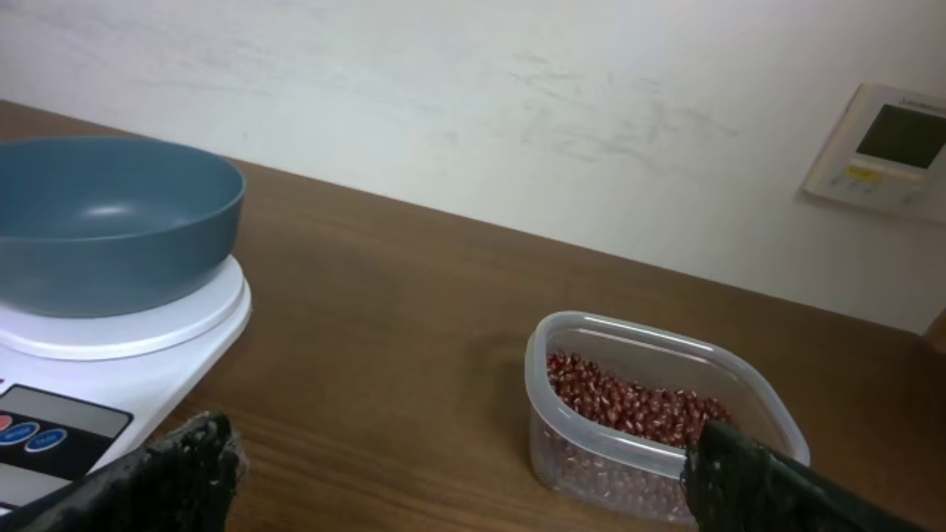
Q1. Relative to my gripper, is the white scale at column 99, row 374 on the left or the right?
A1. left

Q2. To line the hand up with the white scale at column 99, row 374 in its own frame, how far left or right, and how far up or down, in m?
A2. left by 0.209, then down by 0.097

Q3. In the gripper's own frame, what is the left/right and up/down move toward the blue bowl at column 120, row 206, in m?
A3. left by 0.272, then down by 0.041

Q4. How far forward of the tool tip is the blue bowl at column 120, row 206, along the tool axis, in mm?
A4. 281

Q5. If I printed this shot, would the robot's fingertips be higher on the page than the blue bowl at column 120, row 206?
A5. no

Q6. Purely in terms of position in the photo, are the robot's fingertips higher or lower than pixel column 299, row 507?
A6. higher

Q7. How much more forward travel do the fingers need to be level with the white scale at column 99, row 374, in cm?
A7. 14.5

